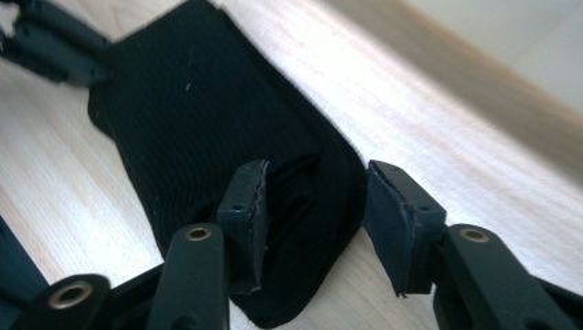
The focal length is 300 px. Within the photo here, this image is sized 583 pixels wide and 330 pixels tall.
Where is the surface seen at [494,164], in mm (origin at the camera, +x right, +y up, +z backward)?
(85, 0, -125)

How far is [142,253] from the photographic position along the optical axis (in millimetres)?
145

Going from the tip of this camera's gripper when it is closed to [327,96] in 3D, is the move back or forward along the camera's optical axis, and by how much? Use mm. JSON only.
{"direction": "forward", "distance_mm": 31}

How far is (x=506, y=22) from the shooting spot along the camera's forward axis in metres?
0.132

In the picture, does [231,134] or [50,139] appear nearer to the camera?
[231,134]

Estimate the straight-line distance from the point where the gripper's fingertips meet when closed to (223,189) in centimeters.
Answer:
3.6

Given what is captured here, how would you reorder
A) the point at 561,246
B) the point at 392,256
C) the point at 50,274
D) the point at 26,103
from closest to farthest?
1. the point at 392,256
2. the point at 561,246
3. the point at 50,274
4. the point at 26,103

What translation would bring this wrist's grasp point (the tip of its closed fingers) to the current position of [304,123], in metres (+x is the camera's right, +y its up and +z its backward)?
(-0.003, 0.023, -0.010)

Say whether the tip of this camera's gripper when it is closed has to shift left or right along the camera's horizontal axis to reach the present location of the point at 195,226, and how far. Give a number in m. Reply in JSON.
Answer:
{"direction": "left", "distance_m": 0.032}

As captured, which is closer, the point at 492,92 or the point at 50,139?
the point at 492,92

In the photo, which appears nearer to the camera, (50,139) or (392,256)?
(392,256)

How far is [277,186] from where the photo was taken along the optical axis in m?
0.110

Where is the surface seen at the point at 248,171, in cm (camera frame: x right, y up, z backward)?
(-1.3, -0.2, -9.3)

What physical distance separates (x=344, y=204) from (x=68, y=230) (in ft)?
0.478

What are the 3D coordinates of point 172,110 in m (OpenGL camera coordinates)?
(-0.054, 0.025, -0.136)

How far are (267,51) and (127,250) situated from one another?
0.122m

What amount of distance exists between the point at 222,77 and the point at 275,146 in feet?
0.153

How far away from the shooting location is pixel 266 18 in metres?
0.158

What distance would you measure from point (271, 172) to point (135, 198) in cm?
8.4

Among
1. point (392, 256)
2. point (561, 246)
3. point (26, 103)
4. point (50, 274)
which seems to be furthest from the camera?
point (26, 103)

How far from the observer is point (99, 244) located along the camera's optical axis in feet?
0.492

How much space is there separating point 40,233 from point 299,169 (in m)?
0.148

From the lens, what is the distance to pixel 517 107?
5.00 inches

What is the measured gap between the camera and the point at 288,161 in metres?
0.111

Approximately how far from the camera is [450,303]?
64 mm

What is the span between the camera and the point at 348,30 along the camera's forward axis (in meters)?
0.148

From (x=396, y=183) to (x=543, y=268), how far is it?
0.273ft
